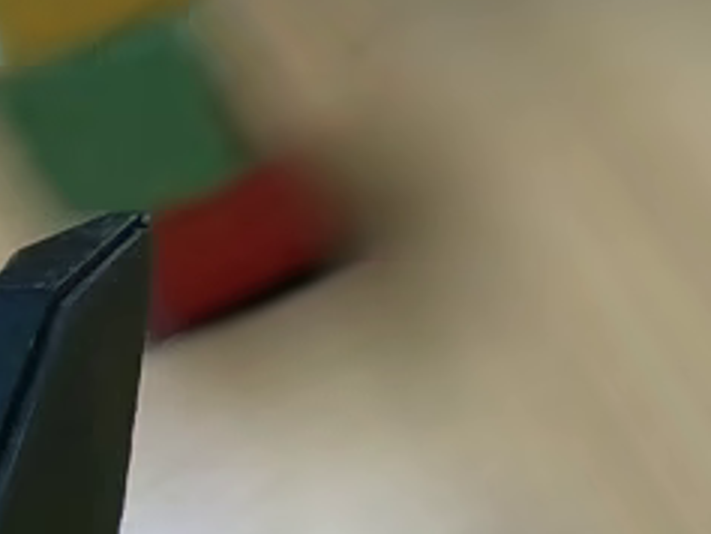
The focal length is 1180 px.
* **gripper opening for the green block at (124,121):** 34 millimeters.
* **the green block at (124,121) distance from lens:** 197 millimeters.
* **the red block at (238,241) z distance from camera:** 228 millimeters.
